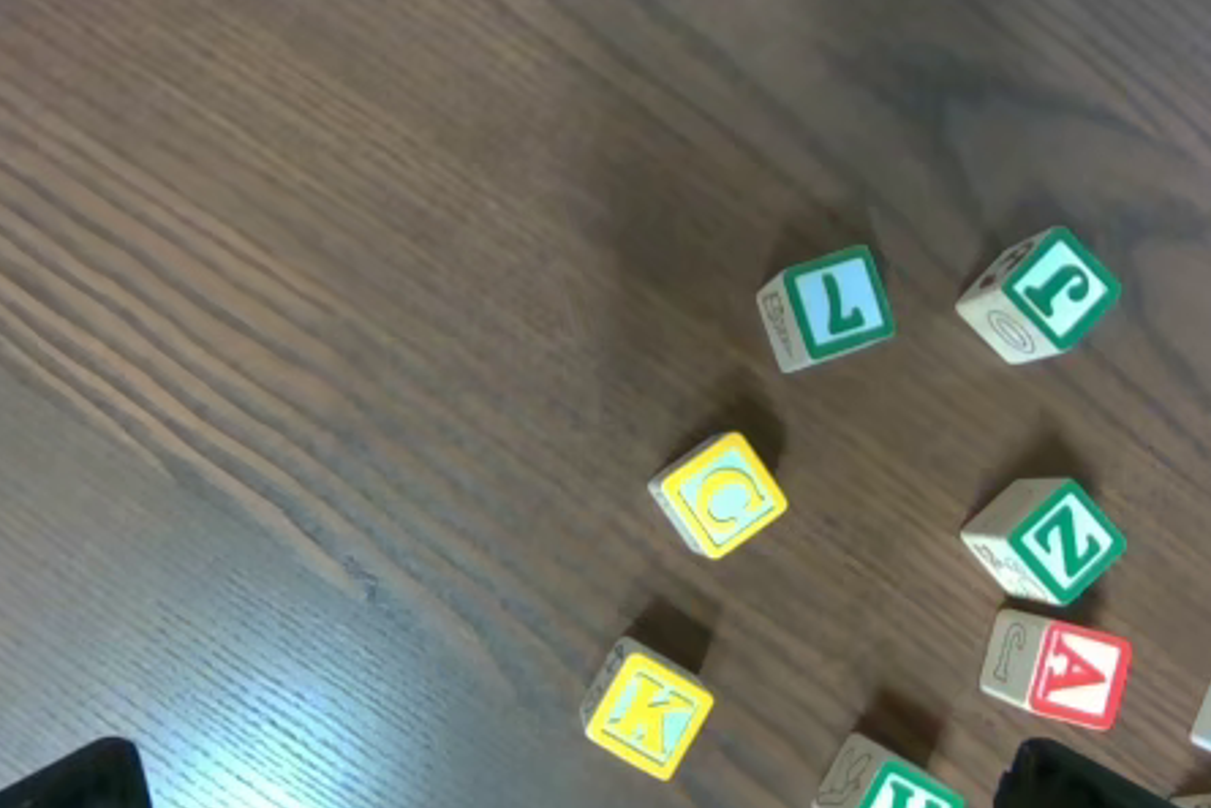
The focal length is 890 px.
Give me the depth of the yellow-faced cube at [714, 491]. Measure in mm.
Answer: Its depth is about 273 millimeters.
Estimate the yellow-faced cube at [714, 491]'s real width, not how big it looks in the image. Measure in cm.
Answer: About 3.3 centimeters across.
